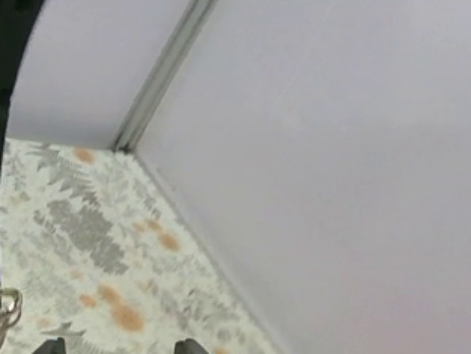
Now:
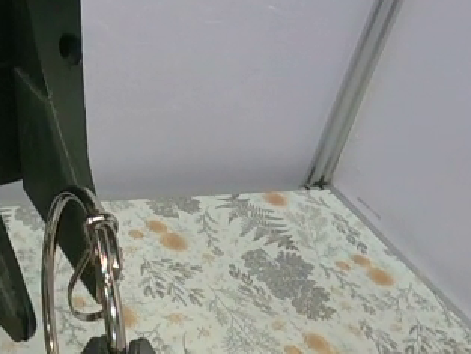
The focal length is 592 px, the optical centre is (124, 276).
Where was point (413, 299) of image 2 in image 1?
[194, 265]
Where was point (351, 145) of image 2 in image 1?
[158, 118]
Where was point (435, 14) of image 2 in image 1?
[247, 12]
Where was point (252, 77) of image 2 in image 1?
[78, 29]
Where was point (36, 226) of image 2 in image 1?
out of view
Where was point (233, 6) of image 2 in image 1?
out of view
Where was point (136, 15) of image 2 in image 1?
out of view
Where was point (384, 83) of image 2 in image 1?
[195, 65]
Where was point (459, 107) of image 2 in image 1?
[254, 101]
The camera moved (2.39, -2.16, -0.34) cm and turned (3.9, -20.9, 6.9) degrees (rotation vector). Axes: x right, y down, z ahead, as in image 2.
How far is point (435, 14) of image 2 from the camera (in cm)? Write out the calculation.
Same point in image 1: (247, 12)
Lens distortion: too large to triangulate
Depth by eye ≈ 81.9 cm
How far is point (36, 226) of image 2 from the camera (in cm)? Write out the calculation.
Same point in image 1: out of view, so can't triangulate
Depth by eye ≈ 81.6 cm
